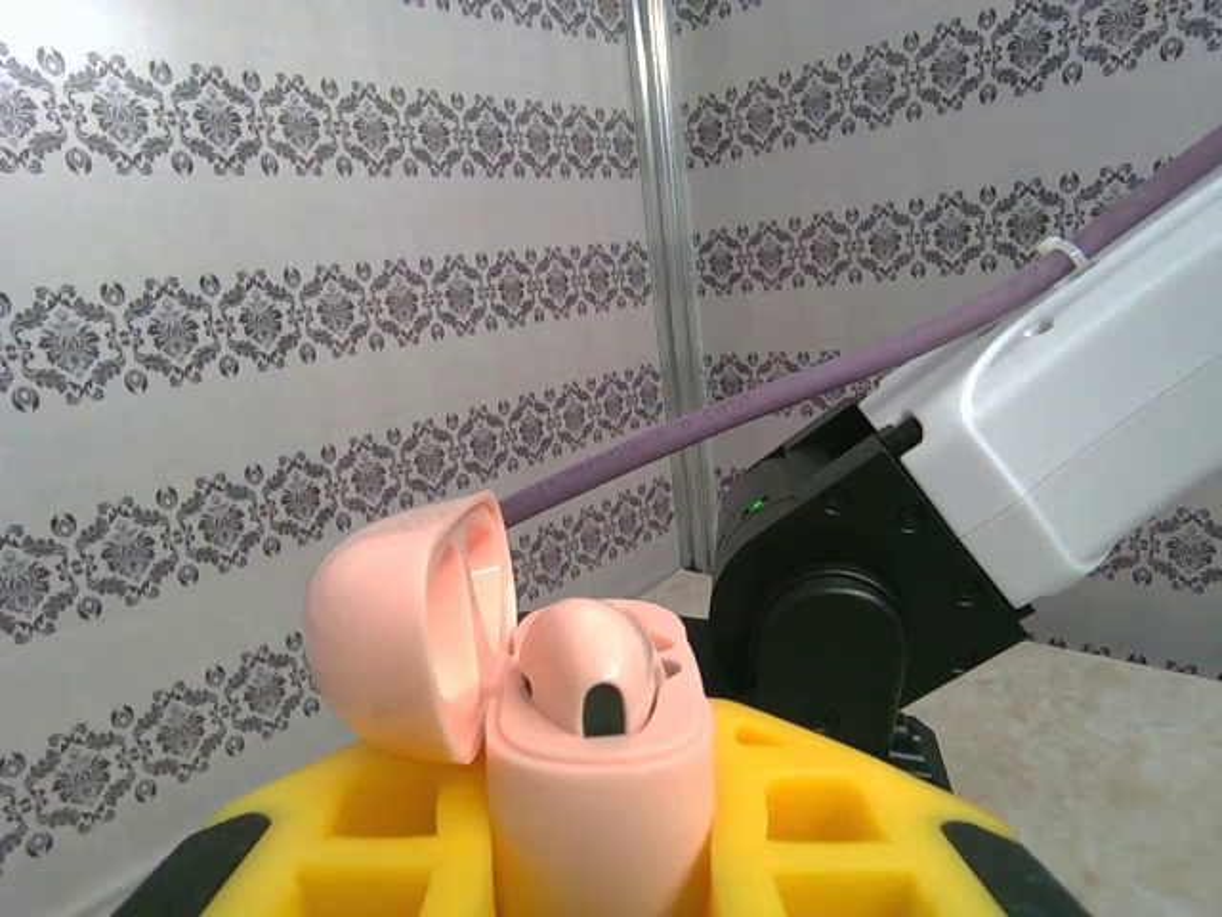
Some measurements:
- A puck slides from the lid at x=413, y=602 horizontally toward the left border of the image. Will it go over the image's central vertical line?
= no
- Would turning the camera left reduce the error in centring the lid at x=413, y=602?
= yes
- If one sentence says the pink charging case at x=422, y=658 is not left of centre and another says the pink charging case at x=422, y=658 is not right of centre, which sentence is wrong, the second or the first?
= the first
